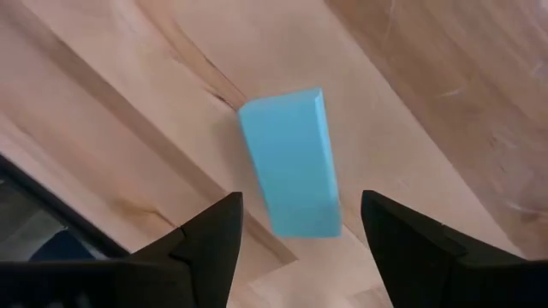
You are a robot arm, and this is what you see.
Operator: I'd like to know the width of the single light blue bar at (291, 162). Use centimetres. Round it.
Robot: 3 centimetres.
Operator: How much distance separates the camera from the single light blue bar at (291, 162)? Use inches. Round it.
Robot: 4 inches.
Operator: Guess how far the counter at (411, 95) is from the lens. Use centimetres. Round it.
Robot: 10 centimetres.
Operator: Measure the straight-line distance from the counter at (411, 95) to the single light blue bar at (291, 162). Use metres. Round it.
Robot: 0.05 metres.
